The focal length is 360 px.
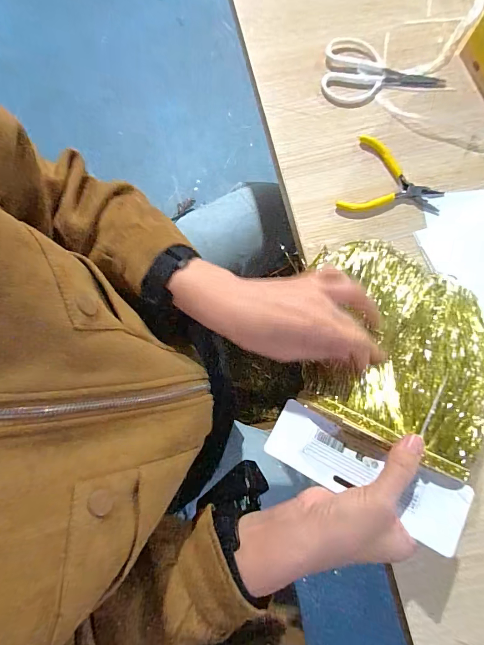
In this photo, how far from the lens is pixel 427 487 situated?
298mm

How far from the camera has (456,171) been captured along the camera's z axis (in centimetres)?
41.6

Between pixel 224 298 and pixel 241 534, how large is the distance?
196 millimetres

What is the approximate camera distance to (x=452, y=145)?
42.3 centimetres

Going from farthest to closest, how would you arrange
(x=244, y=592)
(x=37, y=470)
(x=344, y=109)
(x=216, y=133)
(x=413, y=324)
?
(x=216, y=133) → (x=344, y=109) → (x=413, y=324) → (x=244, y=592) → (x=37, y=470)

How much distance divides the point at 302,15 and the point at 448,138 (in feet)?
0.796

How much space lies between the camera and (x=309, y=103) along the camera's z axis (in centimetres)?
43.4

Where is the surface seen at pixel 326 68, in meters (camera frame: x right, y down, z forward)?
(0.102, -0.309, 0.441)

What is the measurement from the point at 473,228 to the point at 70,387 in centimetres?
42.7

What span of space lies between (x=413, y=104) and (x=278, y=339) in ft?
1.130

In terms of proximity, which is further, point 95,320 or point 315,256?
point 315,256

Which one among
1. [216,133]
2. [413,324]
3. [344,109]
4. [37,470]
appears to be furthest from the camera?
[216,133]

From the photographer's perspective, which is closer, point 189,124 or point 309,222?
point 309,222

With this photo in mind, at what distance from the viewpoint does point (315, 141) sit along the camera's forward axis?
0.424 metres

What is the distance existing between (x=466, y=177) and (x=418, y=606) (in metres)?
0.440

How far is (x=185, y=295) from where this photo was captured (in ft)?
1.061

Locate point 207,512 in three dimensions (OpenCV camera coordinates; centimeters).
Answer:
(-3.1, 17.0, 32.5)

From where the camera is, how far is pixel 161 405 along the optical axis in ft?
0.914

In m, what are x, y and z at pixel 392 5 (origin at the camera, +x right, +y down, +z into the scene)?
(0.193, -0.405, 0.464)

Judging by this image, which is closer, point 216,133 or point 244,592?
point 244,592

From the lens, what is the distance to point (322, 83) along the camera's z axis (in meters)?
0.438

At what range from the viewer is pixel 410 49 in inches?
17.71

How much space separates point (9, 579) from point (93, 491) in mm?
55
